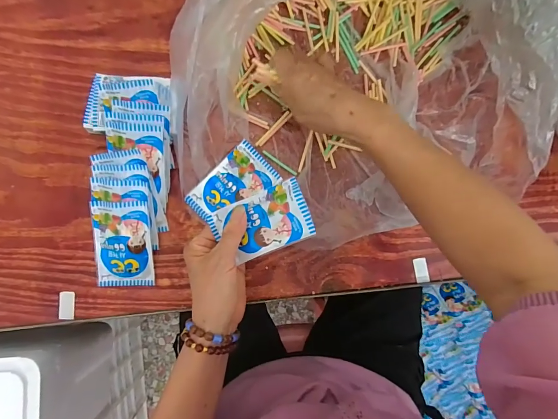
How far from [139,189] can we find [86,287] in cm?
13.7

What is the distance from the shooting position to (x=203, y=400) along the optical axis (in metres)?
0.311

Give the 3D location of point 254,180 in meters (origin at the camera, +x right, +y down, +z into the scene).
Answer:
(-0.032, -0.035, 0.416)

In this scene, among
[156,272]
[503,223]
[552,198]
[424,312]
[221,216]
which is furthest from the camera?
[424,312]

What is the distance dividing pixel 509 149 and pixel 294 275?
1.076ft

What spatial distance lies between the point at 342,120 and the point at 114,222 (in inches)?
10.67

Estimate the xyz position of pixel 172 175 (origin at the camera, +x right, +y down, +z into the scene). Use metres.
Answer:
(-0.134, -0.041, 0.405)

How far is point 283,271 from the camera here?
1.348ft

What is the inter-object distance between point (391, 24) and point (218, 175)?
1.028 ft

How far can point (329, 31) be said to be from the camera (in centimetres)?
45.4

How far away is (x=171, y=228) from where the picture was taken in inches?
15.69

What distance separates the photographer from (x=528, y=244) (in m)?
0.279

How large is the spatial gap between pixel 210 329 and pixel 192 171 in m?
0.186

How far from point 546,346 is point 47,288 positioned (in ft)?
1.585

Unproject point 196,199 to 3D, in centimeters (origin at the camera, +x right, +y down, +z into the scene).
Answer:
(-10.2, -1.2, 39.7)

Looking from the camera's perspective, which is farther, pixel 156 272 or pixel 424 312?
pixel 424 312

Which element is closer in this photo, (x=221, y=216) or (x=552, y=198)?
(x=221, y=216)

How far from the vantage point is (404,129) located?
0.327 m

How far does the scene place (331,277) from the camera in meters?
0.418

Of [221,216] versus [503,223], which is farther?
[221,216]

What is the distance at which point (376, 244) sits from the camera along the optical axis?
432 millimetres

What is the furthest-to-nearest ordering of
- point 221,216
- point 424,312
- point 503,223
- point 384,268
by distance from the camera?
point 424,312, point 384,268, point 221,216, point 503,223

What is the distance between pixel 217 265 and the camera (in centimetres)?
32.4
